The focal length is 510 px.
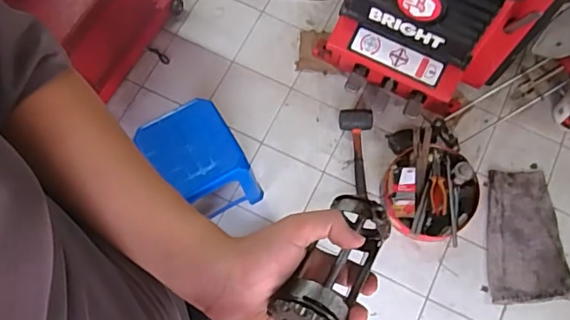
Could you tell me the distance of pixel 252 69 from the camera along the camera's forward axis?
61.06 inches

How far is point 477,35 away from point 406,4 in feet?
0.565

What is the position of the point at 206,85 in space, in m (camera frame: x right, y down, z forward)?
(-0.228, -0.215, 1.521)

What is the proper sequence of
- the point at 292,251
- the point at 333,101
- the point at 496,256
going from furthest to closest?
the point at 333,101 → the point at 496,256 → the point at 292,251

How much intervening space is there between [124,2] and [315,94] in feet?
1.942

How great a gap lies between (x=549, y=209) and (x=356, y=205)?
124.4 centimetres

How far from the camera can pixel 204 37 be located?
61.87 inches

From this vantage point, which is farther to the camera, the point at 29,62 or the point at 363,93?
the point at 363,93

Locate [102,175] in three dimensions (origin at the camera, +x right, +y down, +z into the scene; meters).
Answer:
(-0.124, 0.011, 0.349)

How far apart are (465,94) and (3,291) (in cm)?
147.2

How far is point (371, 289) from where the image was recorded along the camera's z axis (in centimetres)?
37.7

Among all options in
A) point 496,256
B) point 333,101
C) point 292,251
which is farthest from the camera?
point 333,101

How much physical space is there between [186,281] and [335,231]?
10.6 cm

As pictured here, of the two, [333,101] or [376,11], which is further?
[333,101]

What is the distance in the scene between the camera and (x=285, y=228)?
342mm

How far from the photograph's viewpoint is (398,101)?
1513 mm

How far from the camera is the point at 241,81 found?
153.3cm

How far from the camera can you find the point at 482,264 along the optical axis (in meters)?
1.351

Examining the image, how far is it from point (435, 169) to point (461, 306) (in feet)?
1.237

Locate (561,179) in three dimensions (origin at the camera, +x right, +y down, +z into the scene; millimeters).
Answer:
(791, 59, 1468)

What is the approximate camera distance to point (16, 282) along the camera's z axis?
0.211 m

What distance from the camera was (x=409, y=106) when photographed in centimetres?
148.0
